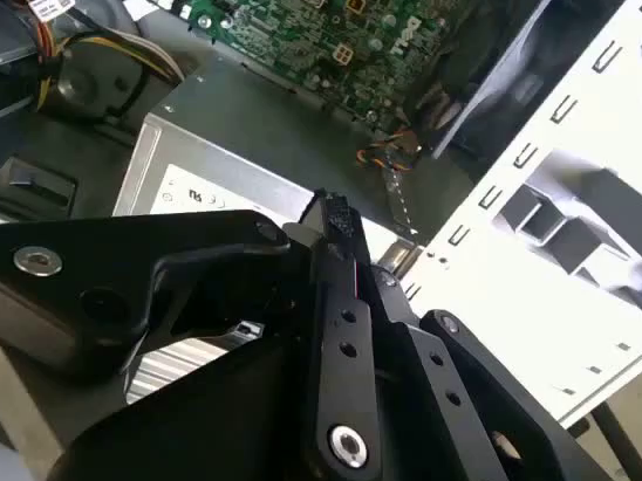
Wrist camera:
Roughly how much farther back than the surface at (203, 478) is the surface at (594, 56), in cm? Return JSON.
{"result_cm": 11.5}
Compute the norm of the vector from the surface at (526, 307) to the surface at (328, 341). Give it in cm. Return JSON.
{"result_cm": 42.7}
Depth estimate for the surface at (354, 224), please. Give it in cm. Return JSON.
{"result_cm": 14.7}
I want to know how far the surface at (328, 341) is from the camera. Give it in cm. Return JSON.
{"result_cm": 8.2}
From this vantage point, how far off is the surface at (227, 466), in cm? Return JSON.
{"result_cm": 6.0}
